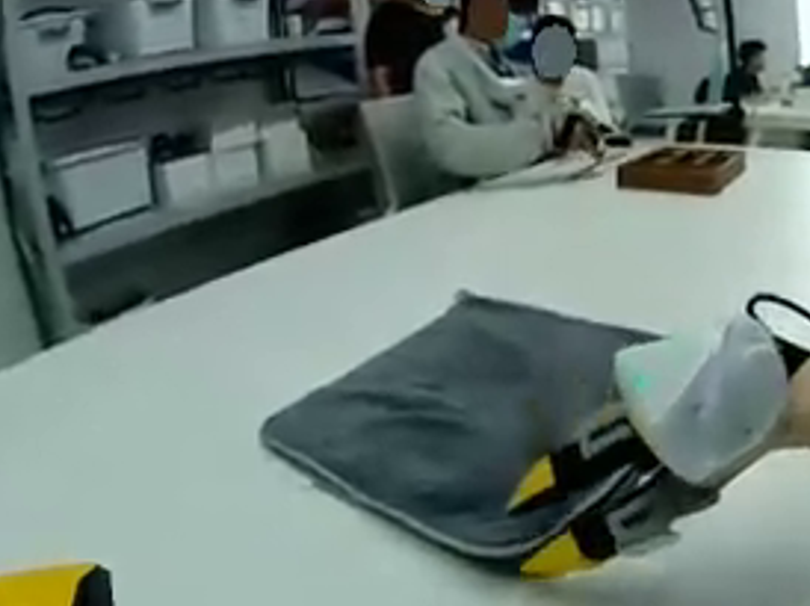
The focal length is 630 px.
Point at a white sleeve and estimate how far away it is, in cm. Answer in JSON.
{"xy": [480, 152], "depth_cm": 166.0}
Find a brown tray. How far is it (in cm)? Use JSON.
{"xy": [675, 167], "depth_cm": 141.7}
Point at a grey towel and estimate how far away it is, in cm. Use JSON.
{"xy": [427, 433], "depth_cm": 53.6}
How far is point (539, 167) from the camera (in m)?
1.796
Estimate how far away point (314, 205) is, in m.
3.261
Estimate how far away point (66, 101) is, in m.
2.120
